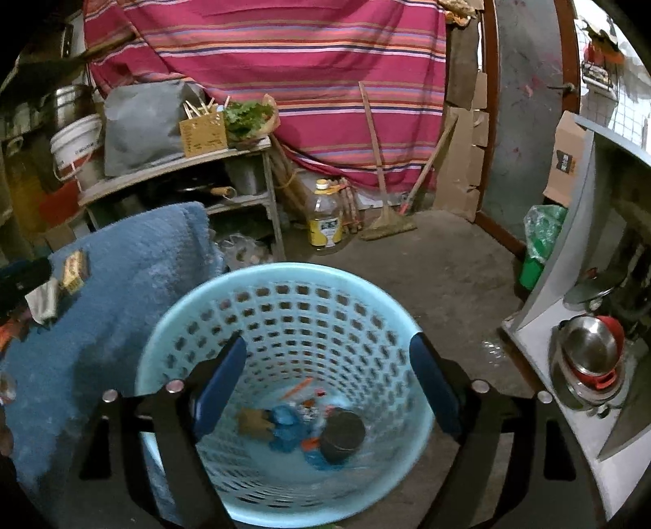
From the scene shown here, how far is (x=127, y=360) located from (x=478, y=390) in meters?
0.267

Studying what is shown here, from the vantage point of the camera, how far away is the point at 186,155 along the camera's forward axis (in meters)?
0.679

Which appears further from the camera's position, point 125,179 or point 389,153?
point 389,153

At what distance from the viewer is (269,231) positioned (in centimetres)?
107.5

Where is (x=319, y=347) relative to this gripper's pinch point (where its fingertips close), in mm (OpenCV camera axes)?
(-11, 73, 203)

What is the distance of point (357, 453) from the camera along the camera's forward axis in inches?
9.76

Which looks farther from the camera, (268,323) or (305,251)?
(305,251)

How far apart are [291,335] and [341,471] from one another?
0.212 m

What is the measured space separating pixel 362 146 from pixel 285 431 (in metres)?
1.255

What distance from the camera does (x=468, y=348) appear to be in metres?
0.726

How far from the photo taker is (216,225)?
0.987 metres

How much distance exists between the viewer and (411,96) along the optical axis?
105.2 cm

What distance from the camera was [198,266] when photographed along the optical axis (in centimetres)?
39.2

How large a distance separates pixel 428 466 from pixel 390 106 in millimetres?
1487

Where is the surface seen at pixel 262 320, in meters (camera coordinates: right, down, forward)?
(-0.079, 0.066, 0.301)

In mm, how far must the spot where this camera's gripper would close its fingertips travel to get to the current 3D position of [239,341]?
47

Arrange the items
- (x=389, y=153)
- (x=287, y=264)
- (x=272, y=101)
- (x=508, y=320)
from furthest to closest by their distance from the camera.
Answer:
(x=389, y=153) > (x=272, y=101) > (x=508, y=320) > (x=287, y=264)

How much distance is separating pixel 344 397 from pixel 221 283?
0.252 m

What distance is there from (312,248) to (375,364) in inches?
37.73

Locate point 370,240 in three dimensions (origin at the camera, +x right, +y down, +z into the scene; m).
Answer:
(0.221, -0.136, 1.241)

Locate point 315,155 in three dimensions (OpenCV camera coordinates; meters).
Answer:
(-0.052, -0.557, 1.165)

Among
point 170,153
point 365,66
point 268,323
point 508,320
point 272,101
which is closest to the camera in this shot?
point 268,323

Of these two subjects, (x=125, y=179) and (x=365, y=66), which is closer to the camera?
(x=125, y=179)

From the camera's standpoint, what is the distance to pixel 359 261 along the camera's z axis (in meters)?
1.118

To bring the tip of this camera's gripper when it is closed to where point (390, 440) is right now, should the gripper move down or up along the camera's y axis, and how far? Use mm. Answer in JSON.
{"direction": "down", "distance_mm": 114}

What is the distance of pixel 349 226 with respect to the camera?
127.3 centimetres

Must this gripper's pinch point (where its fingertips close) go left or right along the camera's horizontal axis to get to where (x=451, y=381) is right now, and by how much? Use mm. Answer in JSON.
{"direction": "right", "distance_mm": 43}
